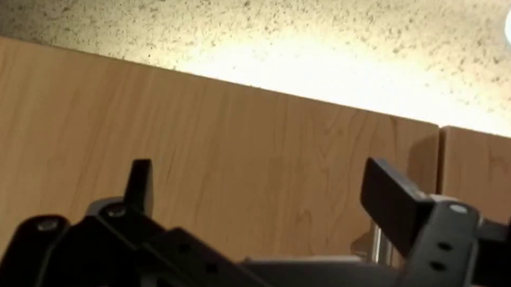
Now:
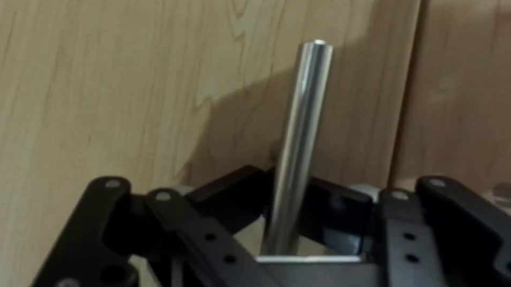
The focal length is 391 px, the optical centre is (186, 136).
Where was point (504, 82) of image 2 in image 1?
[498, 203]
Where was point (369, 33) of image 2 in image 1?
[409, 169]
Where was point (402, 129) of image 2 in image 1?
hidden
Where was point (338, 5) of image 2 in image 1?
[387, 150]
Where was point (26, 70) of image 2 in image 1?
[184, 190]
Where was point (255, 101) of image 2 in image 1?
[338, 213]
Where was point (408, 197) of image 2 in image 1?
on the gripper
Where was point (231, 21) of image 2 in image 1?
[319, 159]
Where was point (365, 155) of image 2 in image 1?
hidden
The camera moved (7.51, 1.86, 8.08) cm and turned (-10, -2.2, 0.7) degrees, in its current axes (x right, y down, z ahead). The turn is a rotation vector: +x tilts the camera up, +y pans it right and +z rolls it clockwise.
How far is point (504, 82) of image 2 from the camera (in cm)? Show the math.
In image 1: (498, 203)
Lens distortion: small
Corrected for the turn = (498, 203) rotated by (10, 2.2, -0.7) degrees = (519, 131)
Disparity in y = 131 - 82 = 49 px
Pixels from centre = 131 - 136 = -5 px
Depth = (focal length * move down - pixels from centre * move ahead) / disparity = (391 * 1.86 - (-5) * 8.08) / 49 = (727.26 - (-40.4)) / 49 = 767.66 / 49 = 15.7 cm
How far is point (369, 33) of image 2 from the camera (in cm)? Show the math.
In image 1: (409, 169)
Lens distortion: small
Corrected for the turn = (409, 169) rotated by (10, 2.2, -0.7) degrees = (430, 98)
Disparity in y = 98 - 33 = 65 px
Pixels from centre = 98 - 136 = -38 px
Depth = (focal length * move down - pixels from centre * move ahead) / disparity = (391 * 1.86 - (-38) * 8.08) / 65 = (727.26 - (-307.04)) / 65 = 1034.3 / 65 = 15.9 cm
